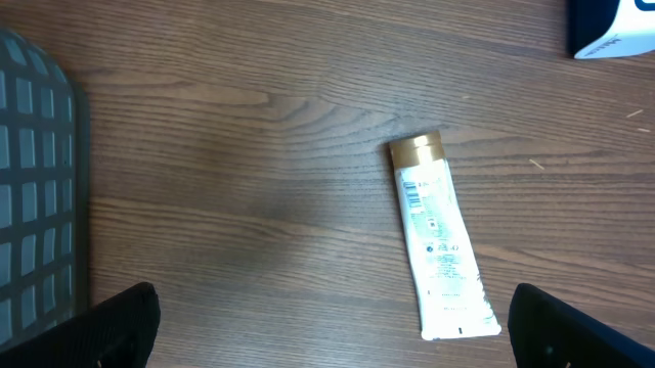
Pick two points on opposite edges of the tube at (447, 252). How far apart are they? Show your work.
True size: about 20.0 cm
Endpoints: (427, 134), (462, 336)
Size in the image = sqrt((462 - 427)^2 + (336 - 134)^2) = 205 px
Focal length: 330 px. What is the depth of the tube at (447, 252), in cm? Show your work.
Depth = focal length * true size / size in the image = 330 * 20.0 / 205 = 32.2 cm
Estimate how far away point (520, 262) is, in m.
0.36
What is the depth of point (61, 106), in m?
0.27
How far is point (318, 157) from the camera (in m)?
0.33
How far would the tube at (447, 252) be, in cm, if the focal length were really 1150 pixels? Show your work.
Depth = focal length * true size / size in the image = 1150 * 20.0 / 205 = 112.2 cm
